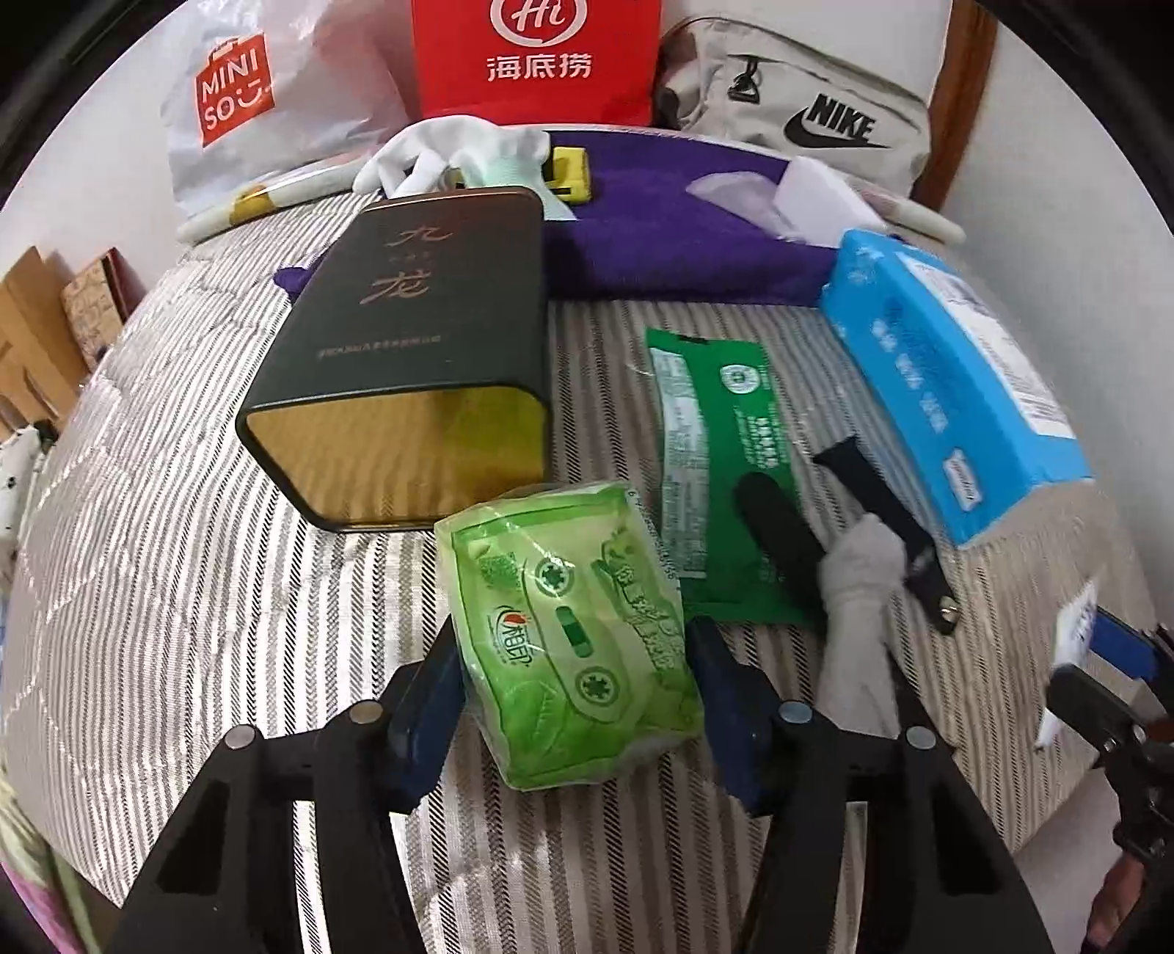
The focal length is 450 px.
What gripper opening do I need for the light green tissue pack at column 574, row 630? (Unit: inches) About 2.1in
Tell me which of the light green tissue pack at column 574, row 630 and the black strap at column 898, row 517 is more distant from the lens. The black strap
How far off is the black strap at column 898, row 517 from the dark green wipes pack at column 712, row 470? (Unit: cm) About 8.5cm
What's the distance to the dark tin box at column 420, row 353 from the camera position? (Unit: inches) About 3.5in
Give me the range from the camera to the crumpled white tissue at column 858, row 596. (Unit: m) About 0.113m
